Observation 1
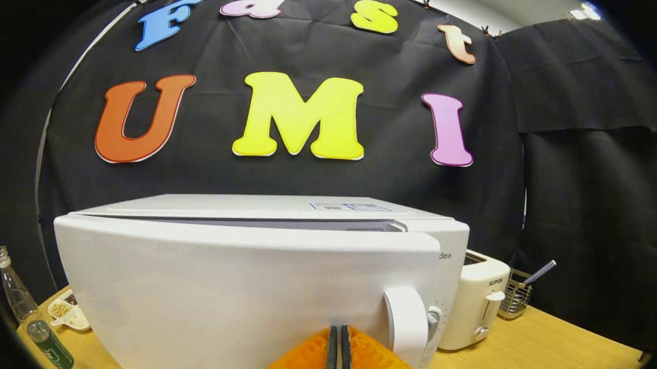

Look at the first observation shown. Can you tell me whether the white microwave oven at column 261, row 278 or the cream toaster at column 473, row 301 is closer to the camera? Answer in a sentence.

The nearer one is the white microwave oven.

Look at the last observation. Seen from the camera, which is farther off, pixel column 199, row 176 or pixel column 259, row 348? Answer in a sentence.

Pixel column 199, row 176 is further.

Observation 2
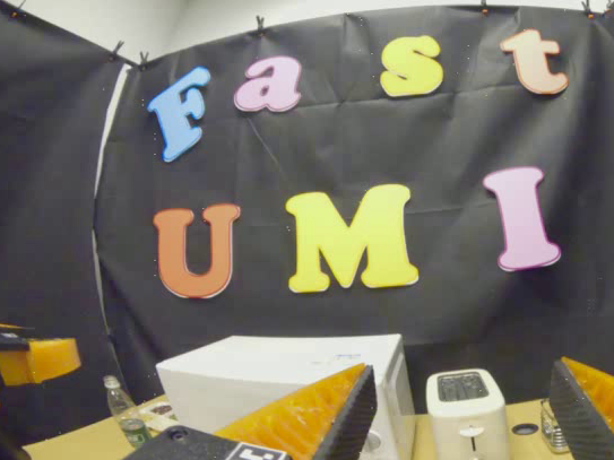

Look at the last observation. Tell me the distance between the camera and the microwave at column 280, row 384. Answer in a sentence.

The camera is 21 inches from the microwave at column 280, row 384.

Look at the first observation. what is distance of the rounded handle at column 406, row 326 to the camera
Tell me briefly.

4 inches, roughly.

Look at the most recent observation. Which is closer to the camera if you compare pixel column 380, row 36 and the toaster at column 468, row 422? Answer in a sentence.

The toaster at column 468, row 422 is nearer.

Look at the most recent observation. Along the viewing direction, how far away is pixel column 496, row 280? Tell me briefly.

About 32 inches.

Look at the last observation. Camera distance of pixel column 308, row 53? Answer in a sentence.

It's roughly 44 inches from the lens.

